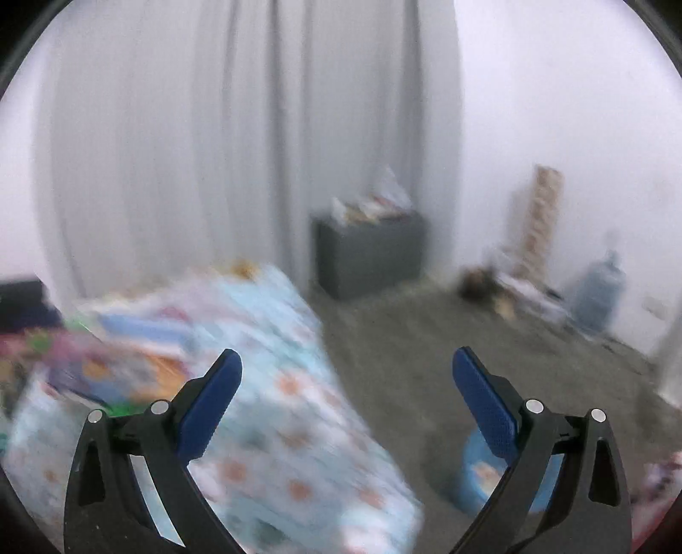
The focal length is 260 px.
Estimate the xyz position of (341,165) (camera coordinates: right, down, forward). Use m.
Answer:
(-0.026, -0.605, 1.278)

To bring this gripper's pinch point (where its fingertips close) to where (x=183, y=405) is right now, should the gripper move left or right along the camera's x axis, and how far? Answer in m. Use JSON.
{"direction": "left", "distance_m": 0.056}

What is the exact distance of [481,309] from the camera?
3.971 ft

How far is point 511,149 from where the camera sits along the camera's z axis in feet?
4.08

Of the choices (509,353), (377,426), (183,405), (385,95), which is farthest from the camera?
(385,95)

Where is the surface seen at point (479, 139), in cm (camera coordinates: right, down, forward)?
(71.0, -75.2, 111.4)

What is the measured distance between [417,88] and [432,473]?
1833 mm

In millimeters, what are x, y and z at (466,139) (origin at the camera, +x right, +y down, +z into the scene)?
(610, -719, 1082)

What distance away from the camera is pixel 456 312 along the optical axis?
120.0 centimetres

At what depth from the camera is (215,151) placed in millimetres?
949

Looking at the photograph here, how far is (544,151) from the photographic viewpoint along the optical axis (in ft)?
3.62

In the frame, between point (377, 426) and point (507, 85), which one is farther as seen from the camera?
point (507, 85)

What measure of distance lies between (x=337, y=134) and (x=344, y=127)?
5.3 centimetres

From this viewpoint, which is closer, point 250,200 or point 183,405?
point 183,405

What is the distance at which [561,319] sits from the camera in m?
1.02

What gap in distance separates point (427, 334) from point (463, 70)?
132.2 centimetres

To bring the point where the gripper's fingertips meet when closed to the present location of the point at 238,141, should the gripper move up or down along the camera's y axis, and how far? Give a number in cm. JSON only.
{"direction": "up", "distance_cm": 65.6}

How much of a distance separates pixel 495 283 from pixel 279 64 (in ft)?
4.93

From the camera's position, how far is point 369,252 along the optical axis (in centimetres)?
122.6

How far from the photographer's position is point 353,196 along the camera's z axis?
4.566 feet

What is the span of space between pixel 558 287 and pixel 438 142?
113.1 cm

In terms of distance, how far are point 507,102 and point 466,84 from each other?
38.1 cm

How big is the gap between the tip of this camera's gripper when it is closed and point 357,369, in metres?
0.84

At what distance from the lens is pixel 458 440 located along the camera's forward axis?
0.63 meters

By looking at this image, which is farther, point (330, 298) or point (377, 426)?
point (330, 298)

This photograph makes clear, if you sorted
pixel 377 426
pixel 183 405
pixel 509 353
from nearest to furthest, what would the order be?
pixel 183 405 → pixel 377 426 → pixel 509 353

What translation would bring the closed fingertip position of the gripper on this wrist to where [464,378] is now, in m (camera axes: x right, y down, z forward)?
(0.048, 0.004, -0.034)
